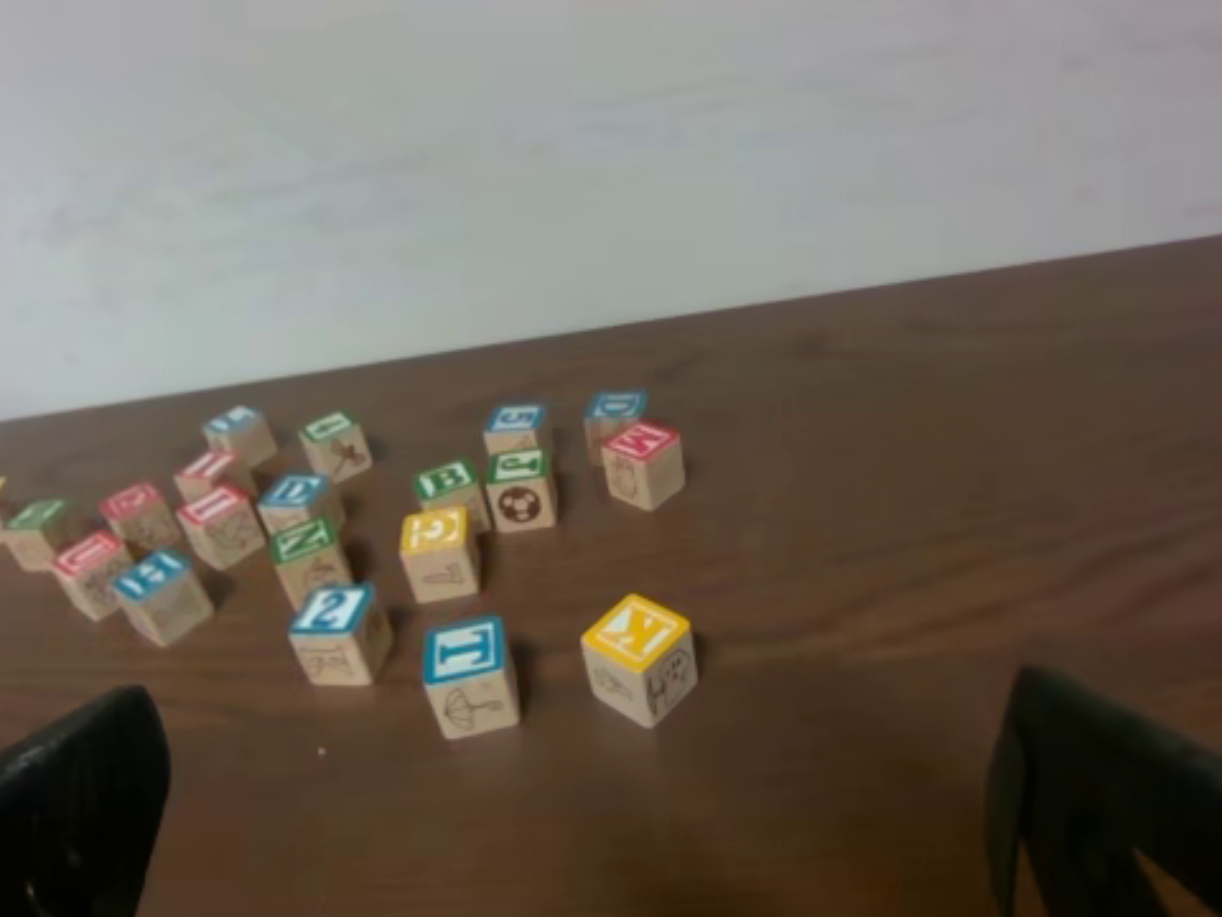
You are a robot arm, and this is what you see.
**Question:** Determine whether the cube @ column 337, row 627 must move left or right to become horizontally centred in the image.
**Answer:** right

**Question:** As the image shows it, is the wooden block @ column 637, row 640 left or right of the cube @ column 337, row 627?
**Answer:** right

**Question:** Can you tell me if the cube @ column 337, row 627 is narrow enough for a gripper that opens to 2 inches?
**Answer:** Yes

